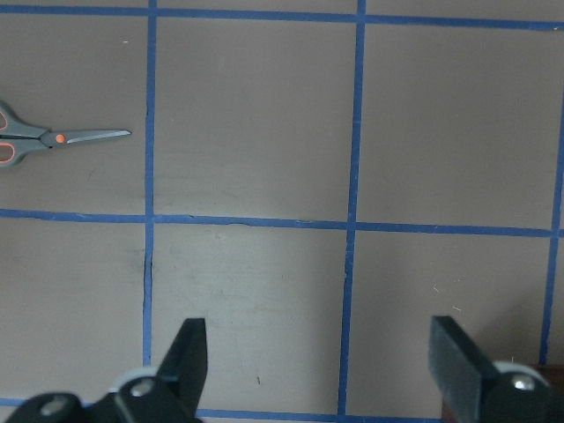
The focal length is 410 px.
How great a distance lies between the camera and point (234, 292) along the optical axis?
483 millimetres

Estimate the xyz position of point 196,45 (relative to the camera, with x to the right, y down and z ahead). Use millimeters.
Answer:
(-105, -194, 479)

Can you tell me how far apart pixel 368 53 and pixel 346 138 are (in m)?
0.102

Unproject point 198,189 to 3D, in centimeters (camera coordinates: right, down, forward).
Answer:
(-10.3, -2.4, 48.0)

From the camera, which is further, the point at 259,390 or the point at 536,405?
the point at 259,390

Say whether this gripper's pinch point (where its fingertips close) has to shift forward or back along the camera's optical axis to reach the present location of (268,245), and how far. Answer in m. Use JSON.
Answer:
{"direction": "forward", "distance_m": 0.320}

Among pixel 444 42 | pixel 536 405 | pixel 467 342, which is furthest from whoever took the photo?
pixel 444 42

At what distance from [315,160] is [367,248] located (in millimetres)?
120

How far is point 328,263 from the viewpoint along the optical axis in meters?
0.480

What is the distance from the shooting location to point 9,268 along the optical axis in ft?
1.593

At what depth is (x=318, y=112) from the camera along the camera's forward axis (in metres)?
0.476

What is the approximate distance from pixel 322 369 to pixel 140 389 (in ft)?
1.361

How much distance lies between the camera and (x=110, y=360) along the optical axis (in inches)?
19.15

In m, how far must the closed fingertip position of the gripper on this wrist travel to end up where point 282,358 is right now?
0.344

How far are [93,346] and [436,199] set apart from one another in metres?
0.442

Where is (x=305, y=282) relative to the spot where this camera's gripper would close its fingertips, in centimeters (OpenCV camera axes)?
(1.1, 2.7, 32.1)

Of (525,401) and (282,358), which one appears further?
(282,358)

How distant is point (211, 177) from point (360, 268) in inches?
8.08

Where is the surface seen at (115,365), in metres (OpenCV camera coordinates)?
(-0.203, 0.185, 0.486)

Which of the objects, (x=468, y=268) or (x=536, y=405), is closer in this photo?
(x=536, y=405)

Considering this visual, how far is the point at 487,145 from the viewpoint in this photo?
18.75 inches

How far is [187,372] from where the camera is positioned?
121 mm

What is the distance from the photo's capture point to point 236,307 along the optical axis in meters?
0.483

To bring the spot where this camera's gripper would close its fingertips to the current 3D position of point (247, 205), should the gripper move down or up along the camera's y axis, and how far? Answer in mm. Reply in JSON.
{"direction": "up", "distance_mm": 64}

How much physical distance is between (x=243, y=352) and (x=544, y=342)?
356 millimetres

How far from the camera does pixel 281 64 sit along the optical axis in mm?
476

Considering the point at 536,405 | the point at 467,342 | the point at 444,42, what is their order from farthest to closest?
the point at 444,42 → the point at 467,342 → the point at 536,405
